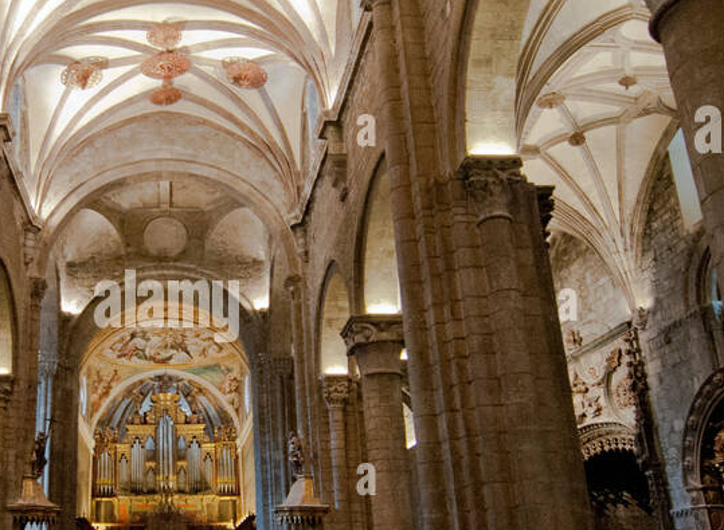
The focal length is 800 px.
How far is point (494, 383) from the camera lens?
9741 millimetres

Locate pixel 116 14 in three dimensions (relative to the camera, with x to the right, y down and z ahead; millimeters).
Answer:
(-5777, -5810, 18723)

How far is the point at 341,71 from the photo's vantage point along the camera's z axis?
17079 mm

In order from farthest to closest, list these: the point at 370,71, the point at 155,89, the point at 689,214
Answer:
the point at 155,89 → the point at 689,214 → the point at 370,71

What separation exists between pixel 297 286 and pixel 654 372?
8354 mm

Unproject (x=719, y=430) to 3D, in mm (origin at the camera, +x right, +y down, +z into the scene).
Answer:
(6445, 3236, 16898)

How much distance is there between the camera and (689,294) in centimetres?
1782

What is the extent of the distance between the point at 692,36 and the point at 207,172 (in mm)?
19105

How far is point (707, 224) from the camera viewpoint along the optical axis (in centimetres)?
575

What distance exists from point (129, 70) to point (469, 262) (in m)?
13.7

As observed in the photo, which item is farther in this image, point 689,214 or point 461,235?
point 689,214

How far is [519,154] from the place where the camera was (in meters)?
11.0

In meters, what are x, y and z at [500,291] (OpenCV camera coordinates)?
(1.50, 0.37, 10.08)

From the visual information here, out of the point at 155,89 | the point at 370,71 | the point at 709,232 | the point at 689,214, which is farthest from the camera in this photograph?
the point at 155,89

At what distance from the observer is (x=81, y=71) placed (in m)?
20.0

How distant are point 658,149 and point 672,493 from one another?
7116 millimetres

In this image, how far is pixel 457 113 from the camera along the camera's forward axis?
35.6 ft

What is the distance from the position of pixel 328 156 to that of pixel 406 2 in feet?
19.0

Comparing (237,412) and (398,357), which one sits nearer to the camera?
(398,357)

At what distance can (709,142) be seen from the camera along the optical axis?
5.63 m

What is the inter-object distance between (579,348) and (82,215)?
52.2ft

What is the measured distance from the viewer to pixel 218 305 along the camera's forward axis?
2977cm
